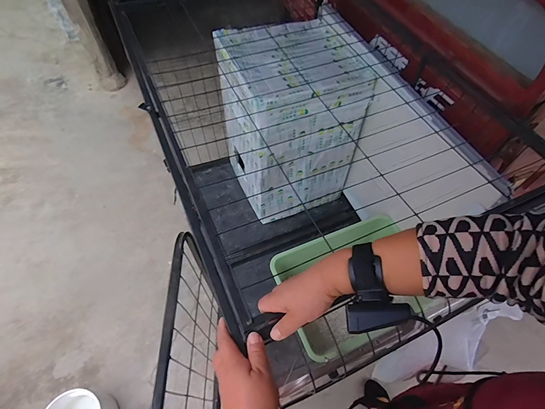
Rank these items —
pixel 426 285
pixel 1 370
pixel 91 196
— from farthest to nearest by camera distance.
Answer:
pixel 91 196 → pixel 1 370 → pixel 426 285

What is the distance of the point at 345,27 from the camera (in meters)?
1.085

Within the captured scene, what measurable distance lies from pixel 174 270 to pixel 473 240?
1.311 ft

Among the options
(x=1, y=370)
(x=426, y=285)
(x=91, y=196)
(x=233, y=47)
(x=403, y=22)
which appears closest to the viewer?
(x=426, y=285)

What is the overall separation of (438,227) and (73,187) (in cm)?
179.7

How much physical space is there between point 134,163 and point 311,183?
1.057 m

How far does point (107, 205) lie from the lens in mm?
1611

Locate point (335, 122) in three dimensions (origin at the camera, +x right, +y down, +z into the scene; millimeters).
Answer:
(216, -273, 1054)

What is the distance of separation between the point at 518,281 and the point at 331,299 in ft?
0.597

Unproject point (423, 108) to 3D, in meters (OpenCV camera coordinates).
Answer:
(0.409, -0.255, 0.832)

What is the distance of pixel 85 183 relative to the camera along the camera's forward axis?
1677 mm

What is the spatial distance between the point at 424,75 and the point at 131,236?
53.92 inches

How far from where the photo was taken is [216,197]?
1471mm

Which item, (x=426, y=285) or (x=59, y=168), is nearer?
(x=426, y=285)

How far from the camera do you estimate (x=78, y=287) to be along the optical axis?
137.9 cm

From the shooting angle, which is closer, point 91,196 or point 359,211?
point 359,211

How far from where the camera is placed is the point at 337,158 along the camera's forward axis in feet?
4.061

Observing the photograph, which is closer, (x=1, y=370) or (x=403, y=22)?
(x=403, y=22)

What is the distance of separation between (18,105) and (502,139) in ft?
8.502

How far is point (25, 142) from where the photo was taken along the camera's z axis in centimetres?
185.5

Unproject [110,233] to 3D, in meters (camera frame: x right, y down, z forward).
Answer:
(-0.766, 0.144, 1.516)

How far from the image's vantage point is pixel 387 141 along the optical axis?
108.0 centimetres

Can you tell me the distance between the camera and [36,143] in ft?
5.942
